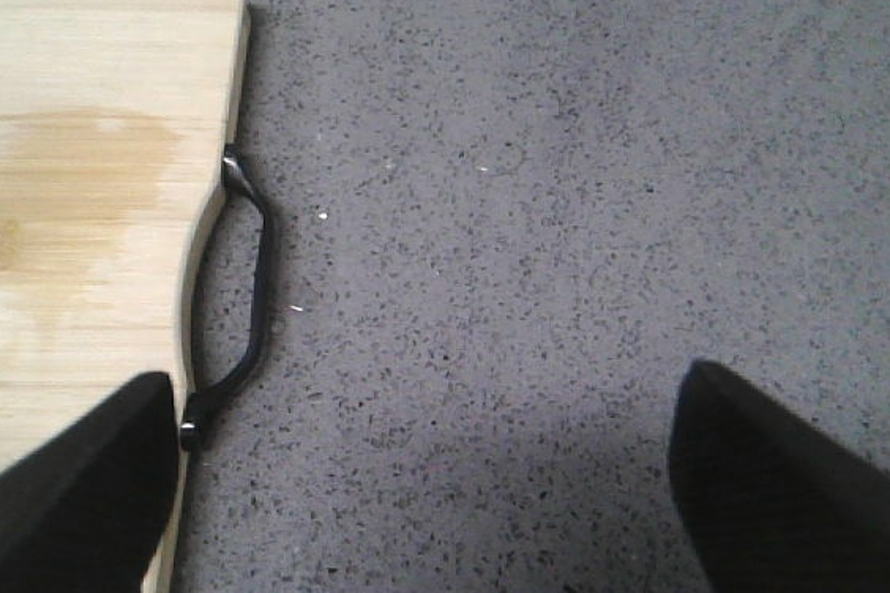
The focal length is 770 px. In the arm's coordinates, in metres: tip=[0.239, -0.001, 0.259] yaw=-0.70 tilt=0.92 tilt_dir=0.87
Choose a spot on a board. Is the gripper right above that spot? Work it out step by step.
Board: pixel (81, 98)
Where the gripper would land: (445, 562)
Offset right in the picture ~ -0.136 m
Offset up in the picture ~ 0.165 m
Picture right, in the arm's axes = (cos(yaw), sin(yaw)) = (cos(-0.70), sin(-0.70)) = (0.765, -0.644)
Picture up, in the arm's axes = (-sin(yaw), cos(yaw)) = (0.644, 0.765)
Move = offset right * picture right + offset up * picture up = -0.136 * (0.765, -0.644) + 0.165 * (0.644, 0.765) = (0.002, 0.214) m
Goal = tip + move = (0.239, -0.001) + (0.002, 0.214) = (0.241, 0.213) m
Distance to move = sqrt(0.002**2 + 0.214**2) = 0.214 m
Lined up (within 0.02 m)? 0.214 >= 0.02, so no
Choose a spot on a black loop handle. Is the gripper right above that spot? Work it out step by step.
Black loop handle: pixel (207, 401)
Where the gripper would land: (445, 562)
Offset right in the picture ~ -0.075 m
Offset up in the picture ~ 0.048 m
Picture right, in the arm's axes = (cos(yaw), sin(yaw)) = (cos(-0.70), sin(-0.70)) = (0.765, -0.644)
Picture up, in the arm's axes = (-sin(yaw), cos(yaw)) = (0.644, 0.765)
Move = offset right * picture right + offset up * picture up = -0.075 * (0.765, -0.644) + 0.048 * (0.644, 0.765) = (-0.026, 0.085) m
Goal = tip + move = (0.239, -0.001) + (-0.026, 0.085) = (0.213, 0.084) m
Distance to move = sqrt((-0.026)**2 + 0.085**2) = 0.089 m
Lined up (within 0.02 m)? 0.089 >= 0.02, so no
